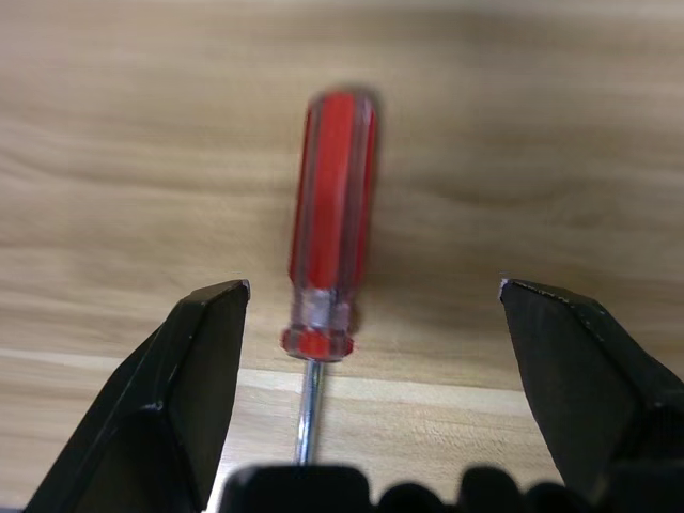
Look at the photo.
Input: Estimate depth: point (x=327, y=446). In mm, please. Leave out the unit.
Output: 143
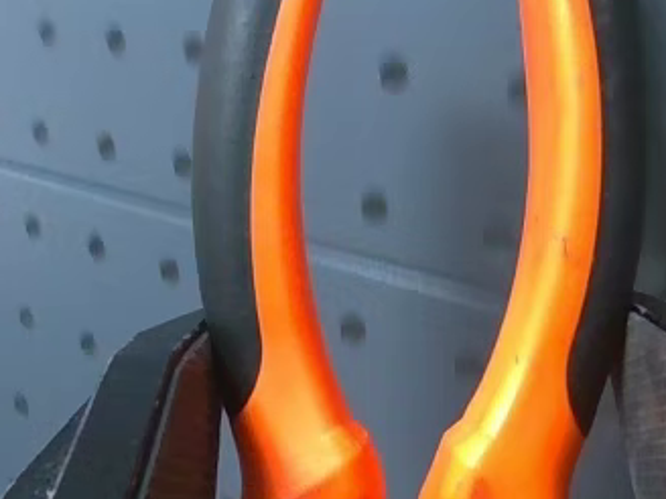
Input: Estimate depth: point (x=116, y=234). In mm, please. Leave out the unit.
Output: 177
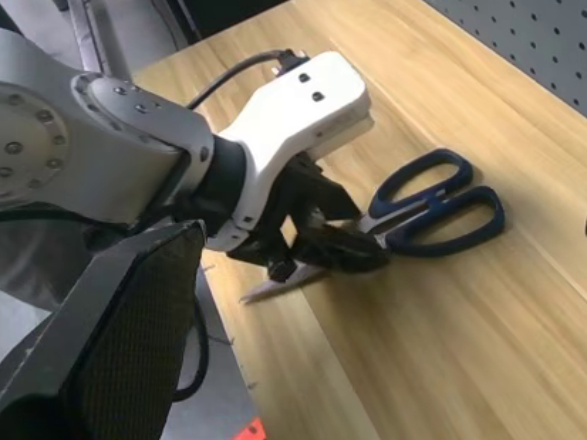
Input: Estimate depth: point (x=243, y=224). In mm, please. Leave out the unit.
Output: 282
